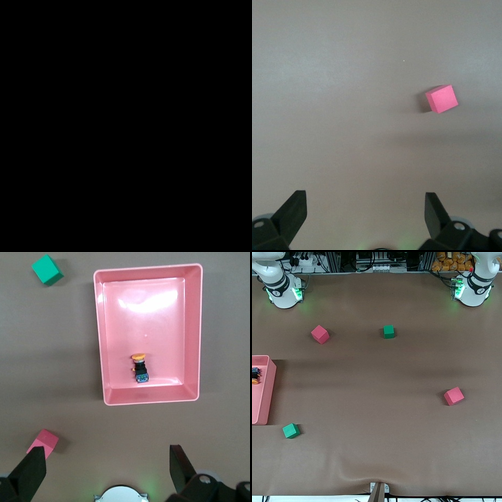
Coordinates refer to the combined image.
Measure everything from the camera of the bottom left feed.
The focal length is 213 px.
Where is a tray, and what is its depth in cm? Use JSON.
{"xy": [194, 332], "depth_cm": 52.1}
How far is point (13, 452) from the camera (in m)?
0.694
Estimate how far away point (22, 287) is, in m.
0.562
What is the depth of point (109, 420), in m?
0.661
